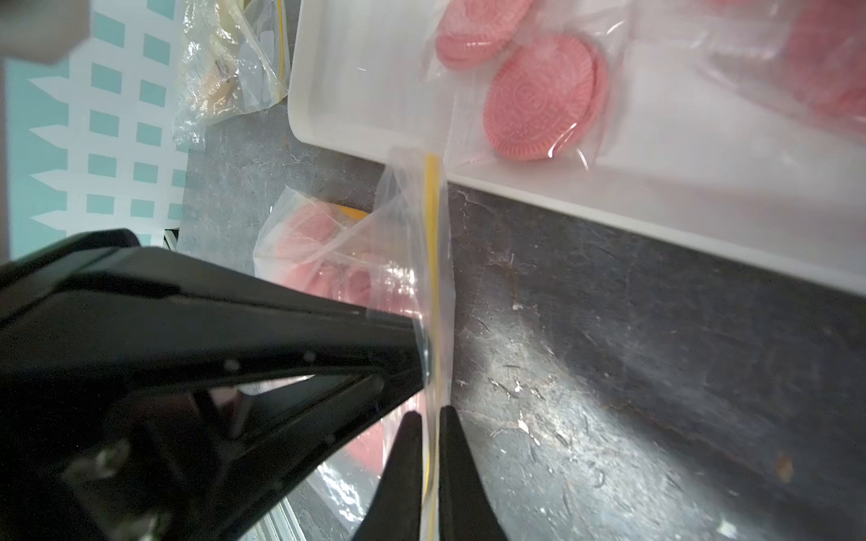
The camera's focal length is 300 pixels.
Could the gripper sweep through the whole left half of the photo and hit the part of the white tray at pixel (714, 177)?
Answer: no
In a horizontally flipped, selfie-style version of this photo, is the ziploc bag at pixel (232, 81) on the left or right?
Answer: right
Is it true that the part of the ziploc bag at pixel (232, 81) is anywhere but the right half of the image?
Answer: yes
